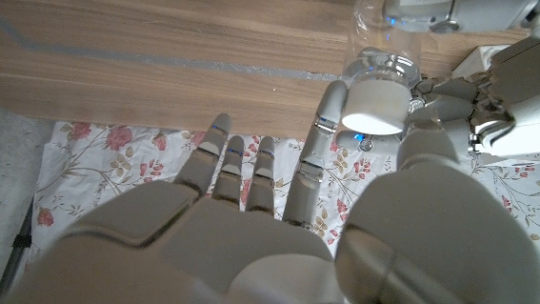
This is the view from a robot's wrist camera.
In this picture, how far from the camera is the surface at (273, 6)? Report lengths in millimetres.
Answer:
256 mm from the camera.
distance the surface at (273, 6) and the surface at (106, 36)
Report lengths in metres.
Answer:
Estimated: 0.231 m.
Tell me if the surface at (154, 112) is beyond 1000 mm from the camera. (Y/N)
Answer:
N
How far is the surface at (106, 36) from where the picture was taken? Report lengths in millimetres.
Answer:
It's 307 mm away.
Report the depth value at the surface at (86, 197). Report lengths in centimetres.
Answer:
50.9 cm or so.
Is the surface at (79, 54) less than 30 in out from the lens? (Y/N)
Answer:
Y
